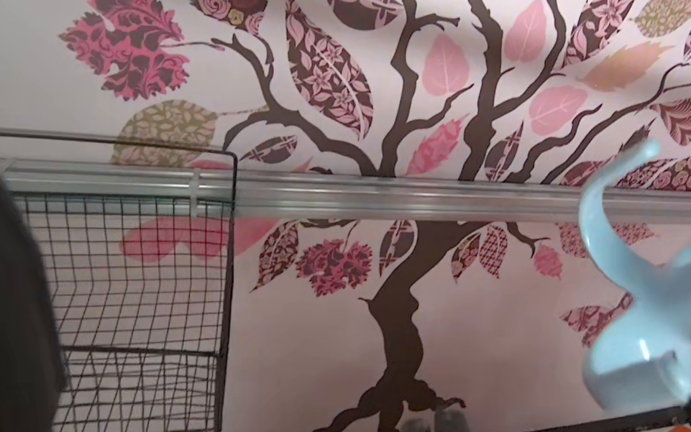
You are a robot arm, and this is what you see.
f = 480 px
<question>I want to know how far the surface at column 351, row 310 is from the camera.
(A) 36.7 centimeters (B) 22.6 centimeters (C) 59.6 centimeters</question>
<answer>C</answer>
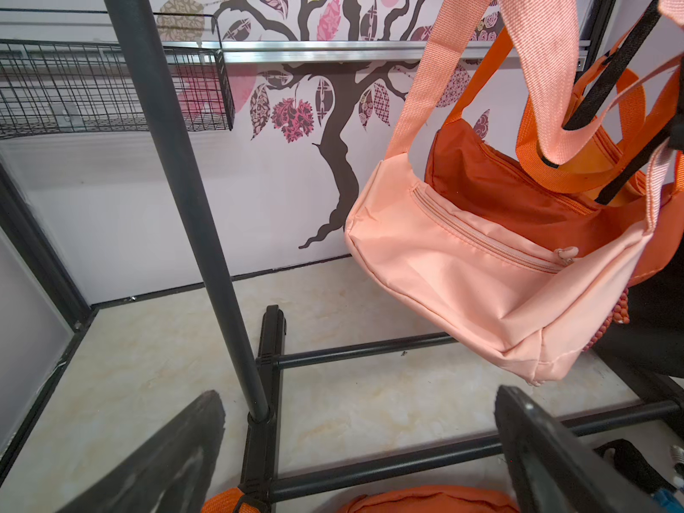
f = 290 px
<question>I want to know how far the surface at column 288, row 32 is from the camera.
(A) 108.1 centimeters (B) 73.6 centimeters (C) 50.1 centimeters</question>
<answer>C</answer>
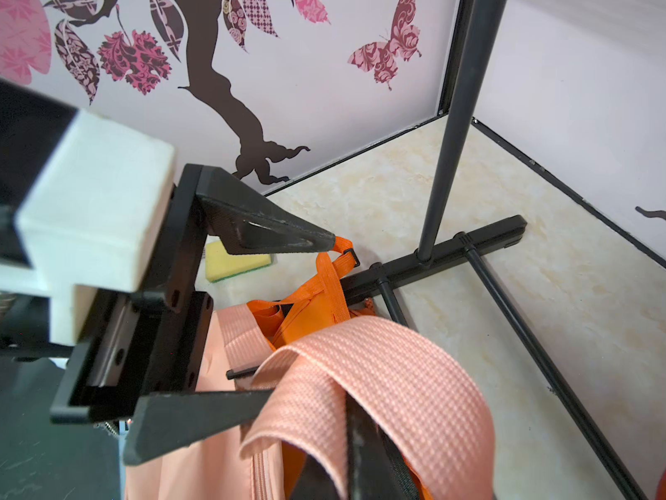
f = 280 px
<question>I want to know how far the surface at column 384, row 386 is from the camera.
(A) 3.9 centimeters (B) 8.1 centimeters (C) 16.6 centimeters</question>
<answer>B</answer>
